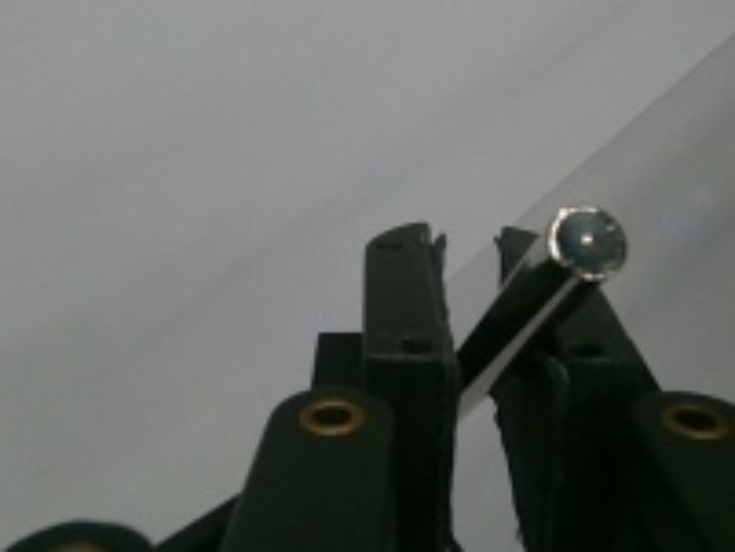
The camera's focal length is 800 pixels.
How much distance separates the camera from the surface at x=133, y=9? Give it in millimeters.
275
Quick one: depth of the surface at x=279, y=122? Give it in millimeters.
253
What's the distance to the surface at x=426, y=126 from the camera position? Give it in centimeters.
25.6
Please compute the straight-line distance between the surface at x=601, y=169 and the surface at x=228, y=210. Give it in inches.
4.6
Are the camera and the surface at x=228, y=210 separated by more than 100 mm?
yes
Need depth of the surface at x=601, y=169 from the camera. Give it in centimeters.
25.0
